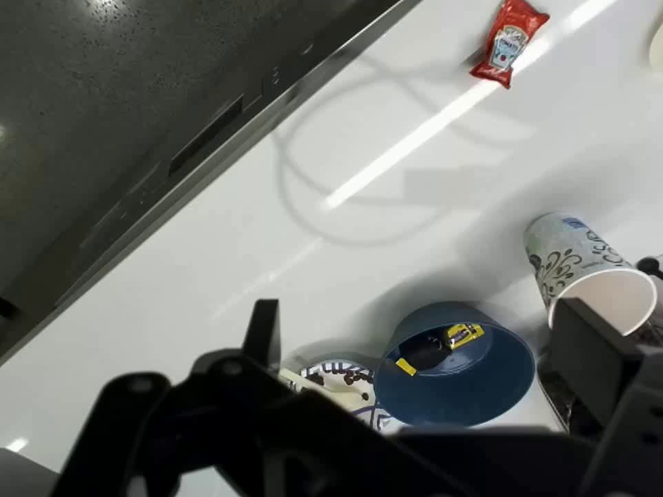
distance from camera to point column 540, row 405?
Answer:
approx. 674 millimeters
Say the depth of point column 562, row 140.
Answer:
approx. 474 millimeters
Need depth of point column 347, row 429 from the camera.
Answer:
approx. 88 millimeters
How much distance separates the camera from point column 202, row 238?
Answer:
approx. 529 millimeters
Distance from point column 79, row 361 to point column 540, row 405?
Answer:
approx. 597 millimeters
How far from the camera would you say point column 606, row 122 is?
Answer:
approx. 463 millimeters
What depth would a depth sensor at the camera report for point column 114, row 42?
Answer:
approx. 1349 millimeters
